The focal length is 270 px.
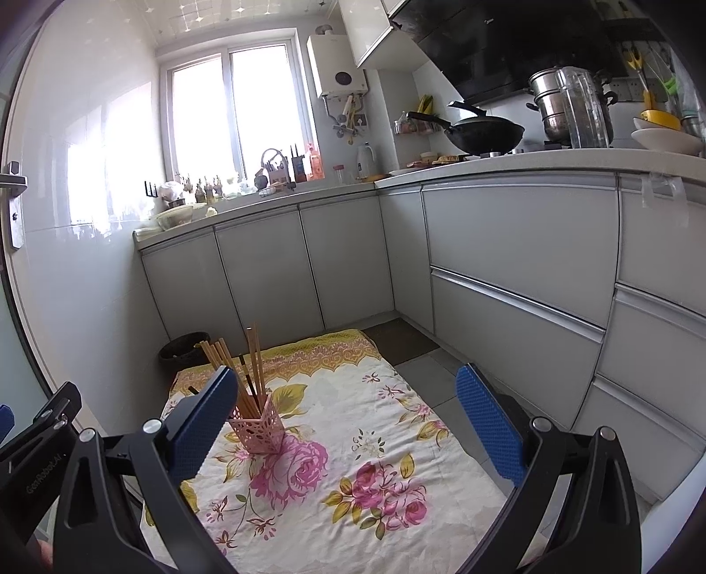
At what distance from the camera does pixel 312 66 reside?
1390 millimetres

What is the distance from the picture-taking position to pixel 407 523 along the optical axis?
10.58 inches

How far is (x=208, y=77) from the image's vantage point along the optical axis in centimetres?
136.0

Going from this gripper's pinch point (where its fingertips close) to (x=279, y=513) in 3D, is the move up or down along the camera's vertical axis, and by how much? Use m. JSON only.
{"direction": "down", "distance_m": 0.306}

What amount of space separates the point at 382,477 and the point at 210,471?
32.3cm

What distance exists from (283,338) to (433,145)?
147.3cm

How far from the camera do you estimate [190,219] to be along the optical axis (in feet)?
4.113

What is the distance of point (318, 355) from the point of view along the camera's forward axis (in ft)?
2.457

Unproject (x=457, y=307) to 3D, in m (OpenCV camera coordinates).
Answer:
(0.402, 0.056, 0.945)

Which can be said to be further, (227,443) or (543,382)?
(543,382)

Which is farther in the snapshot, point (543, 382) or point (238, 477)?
point (543, 382)

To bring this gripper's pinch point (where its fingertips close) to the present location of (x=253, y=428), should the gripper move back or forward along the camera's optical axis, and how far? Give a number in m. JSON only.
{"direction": "forward", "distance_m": 0.285}

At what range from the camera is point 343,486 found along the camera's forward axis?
35.3 centimetres

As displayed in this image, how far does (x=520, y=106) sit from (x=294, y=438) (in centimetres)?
147.0

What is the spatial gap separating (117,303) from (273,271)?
2.368ft

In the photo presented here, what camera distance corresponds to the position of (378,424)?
47.7 centimetres

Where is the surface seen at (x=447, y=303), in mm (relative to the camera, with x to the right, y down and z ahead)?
(382, 43, 1004)

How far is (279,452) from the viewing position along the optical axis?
43.9 cm

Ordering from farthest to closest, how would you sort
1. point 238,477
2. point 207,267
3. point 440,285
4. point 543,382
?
point 207,267 > point 440,285 > point 543,382 > point 238,477

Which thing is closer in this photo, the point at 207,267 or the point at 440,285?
the point at 440,285

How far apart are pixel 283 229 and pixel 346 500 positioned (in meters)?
1.105

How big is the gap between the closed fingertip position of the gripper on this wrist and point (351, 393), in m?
0.492

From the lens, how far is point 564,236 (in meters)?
0.454

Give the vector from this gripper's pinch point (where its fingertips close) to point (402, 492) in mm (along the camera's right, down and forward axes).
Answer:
(81, 264, 195)

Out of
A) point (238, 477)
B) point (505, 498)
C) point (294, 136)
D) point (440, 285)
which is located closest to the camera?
point (505, 498)

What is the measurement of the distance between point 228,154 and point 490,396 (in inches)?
78.90

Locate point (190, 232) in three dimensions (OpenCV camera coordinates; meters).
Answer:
(-0.711, -0.268, 1.064)
